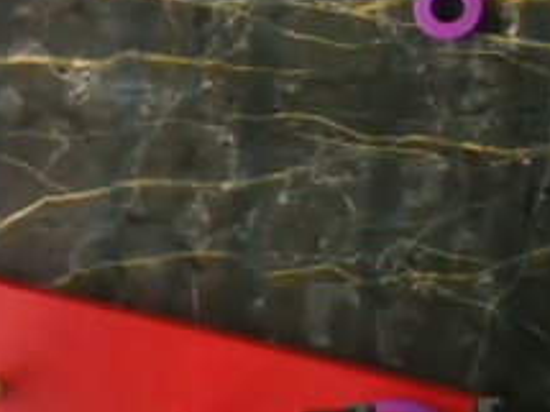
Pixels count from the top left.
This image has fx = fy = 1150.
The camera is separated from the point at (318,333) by 34 centimeters.
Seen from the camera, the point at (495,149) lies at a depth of 33 centimeters.
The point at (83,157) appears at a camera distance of 35 centimeters.
